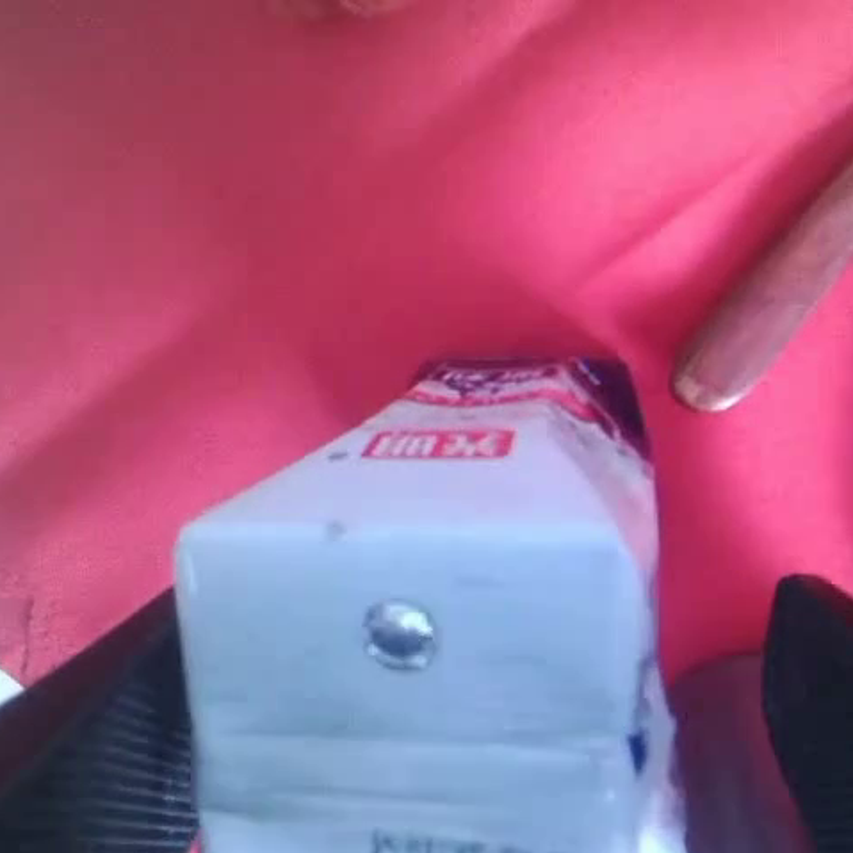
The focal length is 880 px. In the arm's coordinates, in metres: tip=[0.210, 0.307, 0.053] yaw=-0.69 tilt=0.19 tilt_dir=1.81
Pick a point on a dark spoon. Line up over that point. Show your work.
Dark spoon: at (843, 234)
Going straight down, the gripper lands at: (511, 638)
Gap right in the picture ≈ 0.052 m
Gap up in the picture ≈ 0.051 m
Picture right, in the arm's axes = (cos(yaw), sin(yaw)) = (cos(-0.69), sin(-0.69)) = (0.771, -0.637)
Picture up, in the arm's axes = (-sin(yaw), cos(yaw)) = (0.637, 0.771)
Move = gap right × picture right + gap up × picture up = 0.052 × (0.771, -0.637) + 0.051 × (0.637, 0.771) = (0.073, 0.006) m
Goal = tip + move = (0.210, 0.307) + (0.073, 0.006) = (0.283, 0.313) m
Distance to move = √(0.073² + 0.006²) = 0.073 m
Lined up to begin with (within 0.02 m)? 0.073 ≥ 0.02, so no
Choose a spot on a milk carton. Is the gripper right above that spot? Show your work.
Milk carton: at (453, 608)
Going straight down, the gripper lands at: (511, 638)
Gap right in the picture ≈ -0.001 m
Gap up in the picture ≈ 0.022 m
Picture right, in the arm's axes = (cos(yaw), sin(yaw)) = (cos(-0.69), sin(-0.69)) = (0.771, -0.637)
Picture up, in the arm's axes = (-sin(yaw), cos(yaw)) = (0.637, 0.771)
Move = gap right × picture right + gap up × picture up = -0.001 × (0.771, -0.637) + 0.022 × (0.637, 0.771) = (0.013, 0.018) m
Goal = tip + move = (0.210, 0.307) + (0.013, 0.018) = (0.223, 0.325) m
Distance to move = √(0.013² + 0.018²) = 0.022 m
Lined up (within 0.02 m)? 0.022 ≥ 0.02, so no
